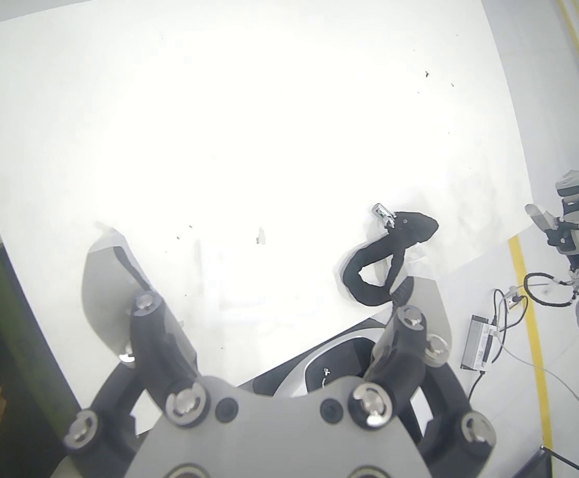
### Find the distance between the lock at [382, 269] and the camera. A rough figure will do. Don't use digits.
forty-six centimetres

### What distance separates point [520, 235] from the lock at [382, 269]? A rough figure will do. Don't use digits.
one hundred sixty-two centimetres

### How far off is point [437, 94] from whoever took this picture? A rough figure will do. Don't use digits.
forty-nine centimetres

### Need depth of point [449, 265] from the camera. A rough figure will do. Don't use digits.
fifty-one centimetres

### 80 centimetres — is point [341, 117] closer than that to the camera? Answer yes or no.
yes

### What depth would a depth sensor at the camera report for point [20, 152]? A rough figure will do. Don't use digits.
twenty-nine centimetres

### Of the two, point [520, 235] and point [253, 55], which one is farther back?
point [520, 235]

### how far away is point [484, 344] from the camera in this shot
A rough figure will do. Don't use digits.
one hundred twenty-seven centimetres

